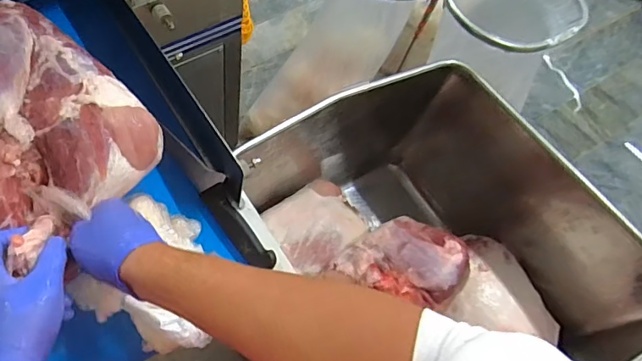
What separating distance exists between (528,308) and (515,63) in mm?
601

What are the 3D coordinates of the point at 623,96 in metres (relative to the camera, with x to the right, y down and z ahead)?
(1.178, -0.350, 2.136)

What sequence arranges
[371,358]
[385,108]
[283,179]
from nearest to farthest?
1. [371,358]
2. [283,179]
3. [385,108]

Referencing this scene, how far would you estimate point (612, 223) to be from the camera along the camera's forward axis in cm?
106.3

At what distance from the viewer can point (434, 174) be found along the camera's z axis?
149.0 centimetres

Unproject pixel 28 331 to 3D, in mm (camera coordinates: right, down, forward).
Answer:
(-240, 125, 363)

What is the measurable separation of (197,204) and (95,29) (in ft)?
1.34

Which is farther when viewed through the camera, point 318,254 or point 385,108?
point 385,108

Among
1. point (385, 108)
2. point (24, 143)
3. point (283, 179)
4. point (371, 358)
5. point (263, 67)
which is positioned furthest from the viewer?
point (263, 67)

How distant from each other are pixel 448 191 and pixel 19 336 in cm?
127.8

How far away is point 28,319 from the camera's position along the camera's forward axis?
0.37m

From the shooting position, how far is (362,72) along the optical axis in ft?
5.01

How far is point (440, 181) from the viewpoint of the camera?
148.4 centimetres

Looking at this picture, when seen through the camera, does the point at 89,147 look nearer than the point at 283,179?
Yes

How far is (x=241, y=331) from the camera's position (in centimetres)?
37.8

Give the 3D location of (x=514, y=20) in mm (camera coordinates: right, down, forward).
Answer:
(489, -420, 1316)

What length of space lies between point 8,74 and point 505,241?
1.28 metres

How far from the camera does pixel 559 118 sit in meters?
2.07

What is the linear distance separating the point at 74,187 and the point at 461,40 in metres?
1.03

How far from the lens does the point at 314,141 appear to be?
1194 millimetres

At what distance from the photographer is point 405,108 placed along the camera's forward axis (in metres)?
1.42

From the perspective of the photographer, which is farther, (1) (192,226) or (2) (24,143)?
(1) (192,226)

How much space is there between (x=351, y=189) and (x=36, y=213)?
1109 mm
